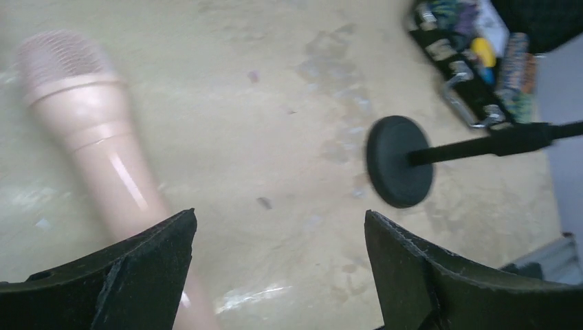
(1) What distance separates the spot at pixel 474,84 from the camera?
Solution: 423 mm
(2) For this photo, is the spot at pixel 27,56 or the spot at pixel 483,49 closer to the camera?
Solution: The spot at pixel 27,56
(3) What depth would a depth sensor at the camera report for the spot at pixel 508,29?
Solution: 523 mm
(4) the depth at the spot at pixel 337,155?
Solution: 305 mm
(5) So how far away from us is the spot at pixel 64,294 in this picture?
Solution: 61 mm
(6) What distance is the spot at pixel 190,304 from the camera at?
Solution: 183 mm
